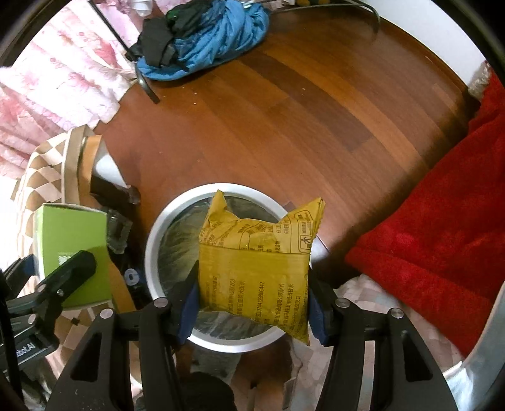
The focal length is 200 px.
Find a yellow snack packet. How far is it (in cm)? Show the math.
Pixel: (255, 259)
Endpoints: (198, 257), (308, 270)
Span in the image = √((308 − 198)² + (270 − 257)²) = 111 px
Actual span ≈ 5.7 cm
Depth = focal length × actual span / span in the image = 200 × 5.7 / 111 = 10.3 cm
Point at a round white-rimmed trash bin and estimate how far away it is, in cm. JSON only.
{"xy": [164, 221], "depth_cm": 27.8}
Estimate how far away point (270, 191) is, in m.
0.55
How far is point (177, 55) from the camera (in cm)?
51.1
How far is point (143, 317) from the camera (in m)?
0.06
